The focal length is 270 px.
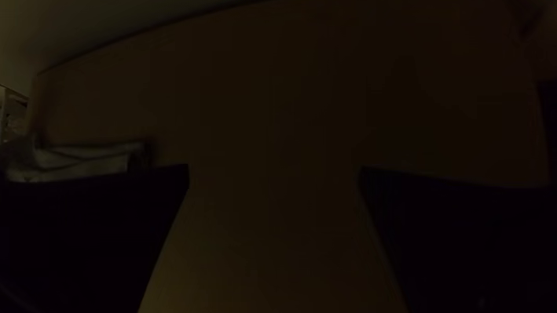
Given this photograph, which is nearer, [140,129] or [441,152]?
[441,152]

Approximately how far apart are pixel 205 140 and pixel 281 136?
4.27 inches

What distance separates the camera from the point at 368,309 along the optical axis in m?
0.287

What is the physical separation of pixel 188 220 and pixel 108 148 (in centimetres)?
19.7

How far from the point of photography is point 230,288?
337 mm

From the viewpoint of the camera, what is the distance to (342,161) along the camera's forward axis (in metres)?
0.312

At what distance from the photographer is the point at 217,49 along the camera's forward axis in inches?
14.72

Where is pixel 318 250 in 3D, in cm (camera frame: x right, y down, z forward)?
(4.8, 11.5, 31.1)

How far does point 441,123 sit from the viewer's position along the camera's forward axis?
11.05 inches

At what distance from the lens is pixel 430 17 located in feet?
0.948

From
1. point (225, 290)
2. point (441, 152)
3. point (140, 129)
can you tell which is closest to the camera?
point (441, 152)

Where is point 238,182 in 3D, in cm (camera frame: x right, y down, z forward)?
(-5.1, 3.4, 34.5)

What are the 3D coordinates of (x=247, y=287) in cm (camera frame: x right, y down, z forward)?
(-3.9, 17.8, 33.1)

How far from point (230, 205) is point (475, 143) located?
0.319 meters

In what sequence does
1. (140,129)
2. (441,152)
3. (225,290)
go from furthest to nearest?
(140,129) > (225,290) > (441,152)

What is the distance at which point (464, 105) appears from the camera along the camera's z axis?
0.273 meters

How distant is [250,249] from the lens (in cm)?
33.4

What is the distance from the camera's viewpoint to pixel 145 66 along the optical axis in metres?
0.414

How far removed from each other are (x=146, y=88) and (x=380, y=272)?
0.443m

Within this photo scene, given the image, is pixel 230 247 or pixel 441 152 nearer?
pixel 441 152

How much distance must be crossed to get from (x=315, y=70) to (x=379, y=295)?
0.298m

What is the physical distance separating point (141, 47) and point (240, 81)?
0.232 metres

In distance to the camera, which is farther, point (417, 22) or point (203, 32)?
point (203, 32)
